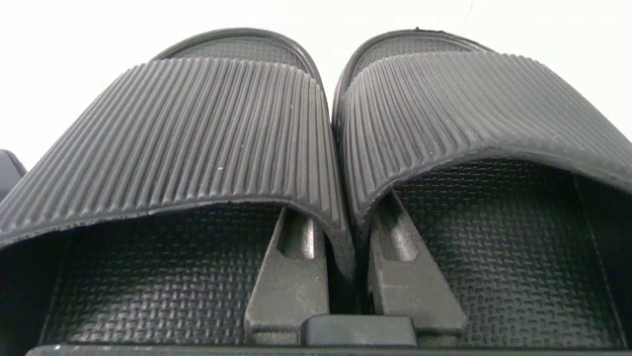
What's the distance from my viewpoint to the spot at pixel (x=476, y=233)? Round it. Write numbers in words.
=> four inches
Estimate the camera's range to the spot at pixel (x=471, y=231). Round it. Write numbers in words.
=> four inches
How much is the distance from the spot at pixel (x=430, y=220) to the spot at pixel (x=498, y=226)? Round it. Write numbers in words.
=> one inch
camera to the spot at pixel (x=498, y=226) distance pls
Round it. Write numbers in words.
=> four inches
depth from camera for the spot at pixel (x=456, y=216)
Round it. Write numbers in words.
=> four inches
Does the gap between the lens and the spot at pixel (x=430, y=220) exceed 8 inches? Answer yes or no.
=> no
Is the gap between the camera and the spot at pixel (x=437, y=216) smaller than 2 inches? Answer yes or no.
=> no
